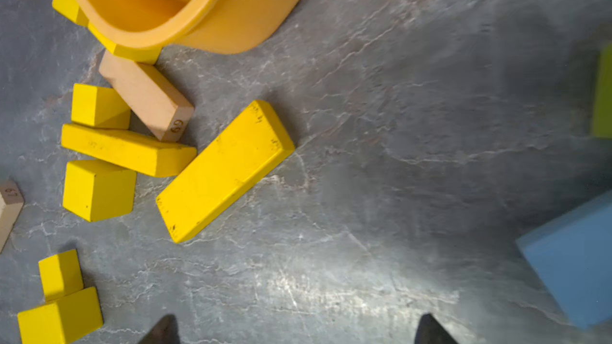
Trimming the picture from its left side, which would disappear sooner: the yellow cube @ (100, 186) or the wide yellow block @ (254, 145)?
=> The yellow cube.
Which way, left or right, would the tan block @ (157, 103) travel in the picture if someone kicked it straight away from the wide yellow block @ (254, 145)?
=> Left.
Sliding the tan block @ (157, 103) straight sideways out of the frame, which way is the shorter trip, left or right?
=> Left.
